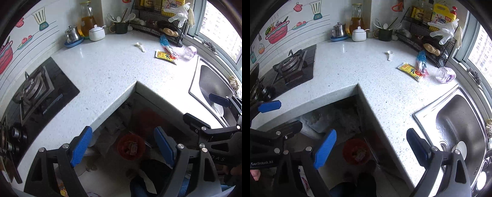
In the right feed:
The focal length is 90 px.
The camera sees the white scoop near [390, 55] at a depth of 33.8 centimeters.
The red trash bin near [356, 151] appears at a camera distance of 72.2 centimeters.
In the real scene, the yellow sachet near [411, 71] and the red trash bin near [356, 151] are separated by 74.6 centimeters, point to point.
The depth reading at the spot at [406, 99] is 22.3 centimeters.
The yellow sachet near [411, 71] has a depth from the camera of 28.9 centimeters.
